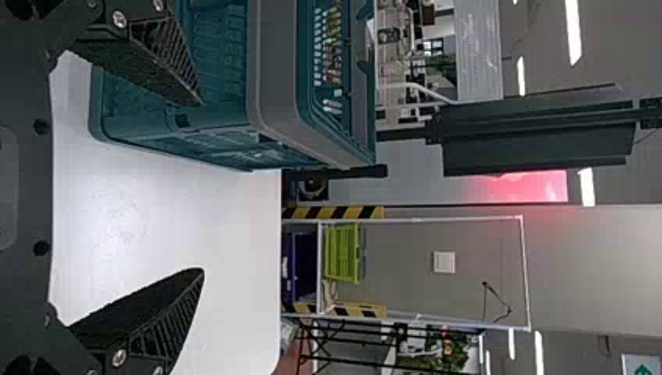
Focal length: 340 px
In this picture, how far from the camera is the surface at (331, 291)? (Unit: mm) The surface at (331, 291) sits about 2108 mm away.
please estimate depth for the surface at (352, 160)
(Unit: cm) About 49.1 cm.
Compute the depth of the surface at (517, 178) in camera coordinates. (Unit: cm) About 206.5 cm.
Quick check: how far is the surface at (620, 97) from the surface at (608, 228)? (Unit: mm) About 887 mm.
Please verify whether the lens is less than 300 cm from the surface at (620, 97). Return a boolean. true
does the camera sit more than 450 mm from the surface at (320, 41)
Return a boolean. true
